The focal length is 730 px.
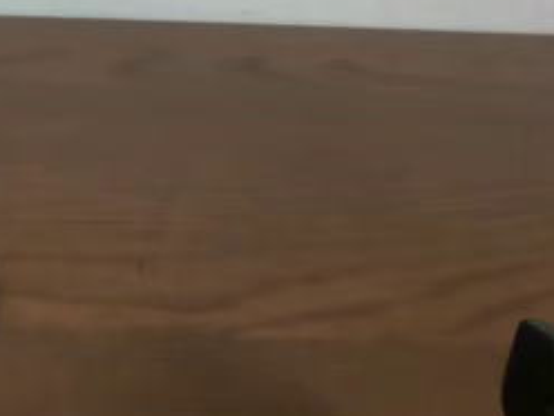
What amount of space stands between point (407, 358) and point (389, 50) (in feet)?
1.065

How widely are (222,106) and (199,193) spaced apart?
0.101 m

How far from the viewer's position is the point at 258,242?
0.380m

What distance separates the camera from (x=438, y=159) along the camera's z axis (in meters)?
0.468

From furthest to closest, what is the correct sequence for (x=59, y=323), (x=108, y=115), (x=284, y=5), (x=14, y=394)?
(x=284, y=5) → (x=108, y=115) → (x=59, y=323) → (x=14, y=394)

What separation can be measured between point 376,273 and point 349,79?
8.22 inches

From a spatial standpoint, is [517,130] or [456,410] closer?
[456,410]

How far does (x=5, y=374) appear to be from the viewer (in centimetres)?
28.8

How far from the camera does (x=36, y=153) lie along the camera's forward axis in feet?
1.355

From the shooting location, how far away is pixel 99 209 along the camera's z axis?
1.253ft

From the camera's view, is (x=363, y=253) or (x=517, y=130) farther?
(x=517, y=130)

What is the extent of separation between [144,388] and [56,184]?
0.478ft

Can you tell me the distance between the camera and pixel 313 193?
0.423m

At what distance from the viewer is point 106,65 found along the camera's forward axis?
0.514 metres

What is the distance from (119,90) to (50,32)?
0.108m

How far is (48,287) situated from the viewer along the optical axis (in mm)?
329

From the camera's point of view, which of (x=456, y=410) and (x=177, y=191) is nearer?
(x=456, y=410)

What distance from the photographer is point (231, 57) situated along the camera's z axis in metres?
0.549

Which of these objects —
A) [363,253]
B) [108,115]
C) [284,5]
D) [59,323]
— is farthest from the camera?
[284,5]

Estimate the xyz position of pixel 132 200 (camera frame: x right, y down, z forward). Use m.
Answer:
(-0.079, -0.004, 0.392)

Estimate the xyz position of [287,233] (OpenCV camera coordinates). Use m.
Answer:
(0.003, 0.013, 0.389)

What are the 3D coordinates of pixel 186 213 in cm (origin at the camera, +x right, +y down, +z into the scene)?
(-4.9, 0.3, 39.0)

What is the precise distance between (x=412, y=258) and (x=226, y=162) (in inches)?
4.66
